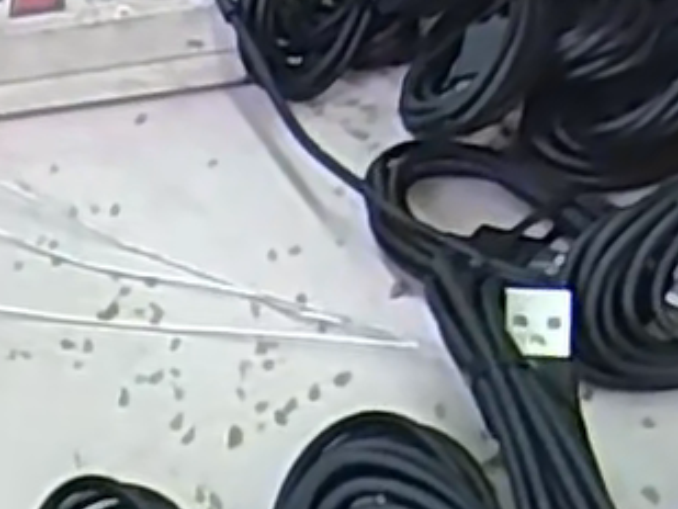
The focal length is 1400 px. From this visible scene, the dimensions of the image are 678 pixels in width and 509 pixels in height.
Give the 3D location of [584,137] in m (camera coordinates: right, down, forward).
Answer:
(0.056, -0.027, 0.330)

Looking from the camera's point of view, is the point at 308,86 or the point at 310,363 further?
the point at 308,86

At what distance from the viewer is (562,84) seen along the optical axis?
333 millimetres

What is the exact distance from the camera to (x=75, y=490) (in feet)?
0.83

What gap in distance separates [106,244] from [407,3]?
10.1 cm

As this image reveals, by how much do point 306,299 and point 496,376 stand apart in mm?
83

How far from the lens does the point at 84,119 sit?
0.38m

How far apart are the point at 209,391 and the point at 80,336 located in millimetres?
36

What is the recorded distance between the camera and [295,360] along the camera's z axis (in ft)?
0.99

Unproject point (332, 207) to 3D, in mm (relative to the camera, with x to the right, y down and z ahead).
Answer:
(-2, -12, 343)

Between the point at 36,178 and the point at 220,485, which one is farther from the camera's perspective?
the point at 36,178

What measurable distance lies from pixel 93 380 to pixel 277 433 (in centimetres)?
4.5

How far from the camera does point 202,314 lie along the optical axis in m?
0.32

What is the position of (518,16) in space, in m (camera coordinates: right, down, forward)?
(0.042, -0.056, 0.331)

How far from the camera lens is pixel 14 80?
377mm

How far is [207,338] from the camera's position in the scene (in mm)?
310

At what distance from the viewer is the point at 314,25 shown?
38.3cm

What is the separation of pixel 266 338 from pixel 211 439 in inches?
1.20

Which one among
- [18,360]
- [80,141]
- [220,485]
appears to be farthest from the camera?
[80,141]

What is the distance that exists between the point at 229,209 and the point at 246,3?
0.06 meters

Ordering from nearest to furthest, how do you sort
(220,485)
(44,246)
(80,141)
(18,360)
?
(220,485) → (18,360) → (44,246) → (80,141)

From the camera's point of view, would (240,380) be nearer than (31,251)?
Yes

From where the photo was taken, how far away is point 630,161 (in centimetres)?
33.3
